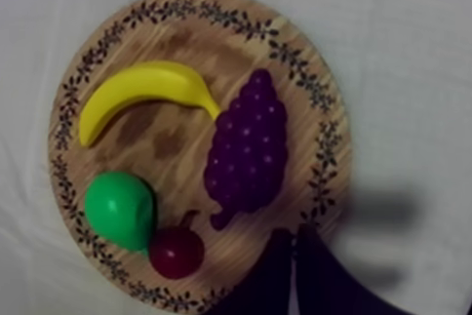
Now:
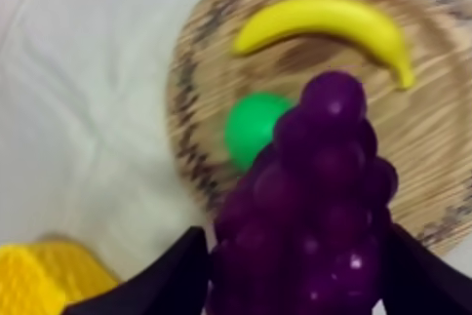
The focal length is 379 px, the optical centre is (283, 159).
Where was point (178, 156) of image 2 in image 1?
[80, 241]
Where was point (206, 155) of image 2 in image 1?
[97, 234]
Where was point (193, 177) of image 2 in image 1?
[95, 255]
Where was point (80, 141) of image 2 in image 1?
[20, 252]
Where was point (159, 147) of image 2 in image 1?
[68, 239]
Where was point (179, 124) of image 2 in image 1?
[71, 215]
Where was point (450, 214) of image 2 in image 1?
[307, 217]
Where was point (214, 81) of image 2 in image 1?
[81, 173]
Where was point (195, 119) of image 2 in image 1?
[80, 208]
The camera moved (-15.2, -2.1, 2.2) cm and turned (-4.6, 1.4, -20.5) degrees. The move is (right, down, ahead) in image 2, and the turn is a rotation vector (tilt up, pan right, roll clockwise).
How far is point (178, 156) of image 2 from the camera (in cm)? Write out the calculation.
In image 1: (80, 241)
Lens distortion: too large to triangulate
Depth: about 34.8 cm
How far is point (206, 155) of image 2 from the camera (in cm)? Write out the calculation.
In image 1: (97, 234)
Lens distortion: too large to triangulate
Depth: about 34.6 cm
